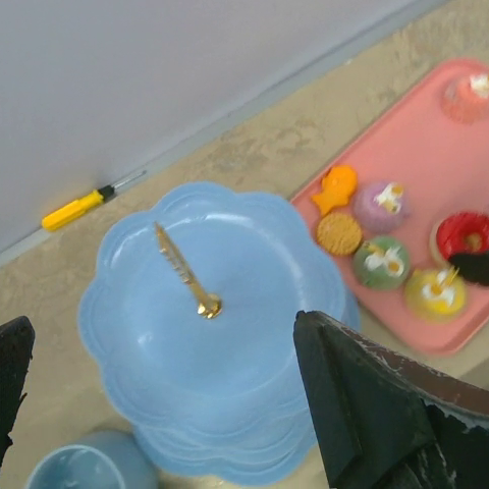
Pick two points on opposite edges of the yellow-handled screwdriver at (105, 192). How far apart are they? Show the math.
Physical size: about 14.9 cm
Opposite edges: (42, 227), (146, 170)
Size in the image = sqrt((146 - 42)^2 + (227 - 170)^2) = 119 px
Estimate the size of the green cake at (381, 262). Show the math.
Physical size: about 5.3 cm
Opposite edges: (381, 236), (381, 289)
Size in the image = 289 - 236 = 53 px
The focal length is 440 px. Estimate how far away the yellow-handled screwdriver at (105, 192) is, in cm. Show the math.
Depth = focal length * physical size / size in the image = 440 * 14.9 / 119 = 55.1 cm
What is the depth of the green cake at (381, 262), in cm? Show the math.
Depth = focal length * physical size / size in the image = 440 * 5.3 / 53 = 44.0 cm
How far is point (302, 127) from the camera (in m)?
0.53
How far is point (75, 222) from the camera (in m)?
0.54
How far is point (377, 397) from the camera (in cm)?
9.4
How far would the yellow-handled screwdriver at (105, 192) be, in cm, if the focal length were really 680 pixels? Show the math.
Depth = focal length * physical size / size in the image = 680 * 14.9 / 119 = 85.1 cm
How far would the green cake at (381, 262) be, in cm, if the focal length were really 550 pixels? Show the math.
Depth = focal length * physical size / size in the image = 550 * 5.3 / 53 = 55.0 cm
